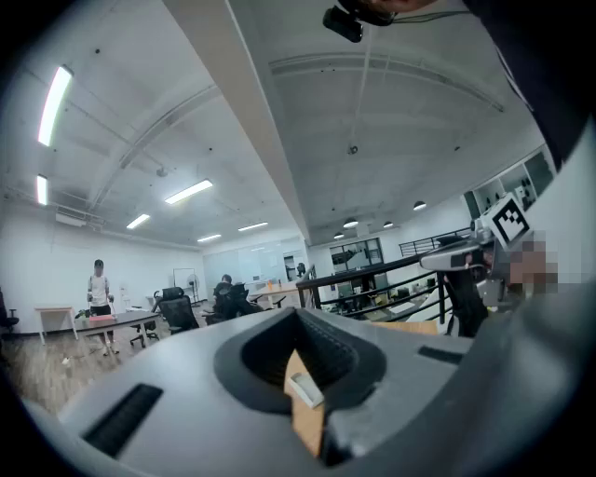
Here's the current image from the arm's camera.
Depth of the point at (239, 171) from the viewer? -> That's 3.125 m.
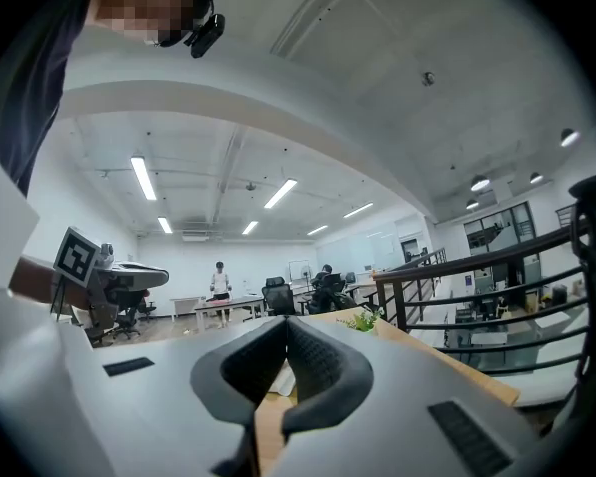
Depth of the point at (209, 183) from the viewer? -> That's 3.021 m.
